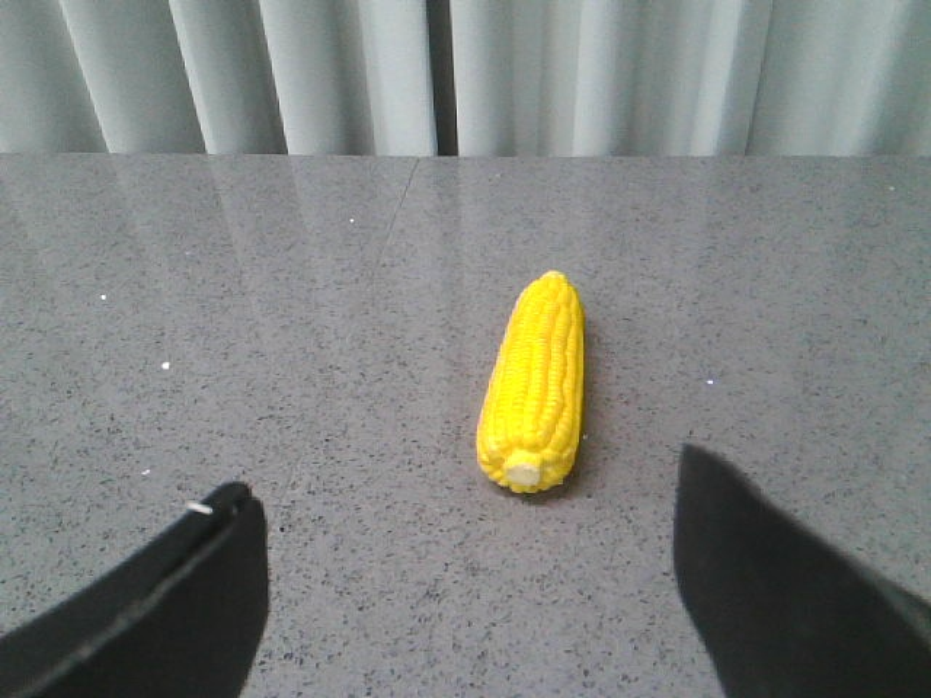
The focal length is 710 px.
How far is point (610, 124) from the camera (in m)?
0.685
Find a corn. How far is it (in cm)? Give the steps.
Position in the image: (531, 410)
Edge pixels: (494, 372), (582, 391)
Apparent size = √((582 − 494)² + (391 − 372)²) = 90 px
Real size ≈ 4.7 cm
Distance from the camera = focal length × real size ÷ apparent size = 710 × 4.7 ÷ 90 = 37.1 cm
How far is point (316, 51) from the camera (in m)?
0.683
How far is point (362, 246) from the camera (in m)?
0.576
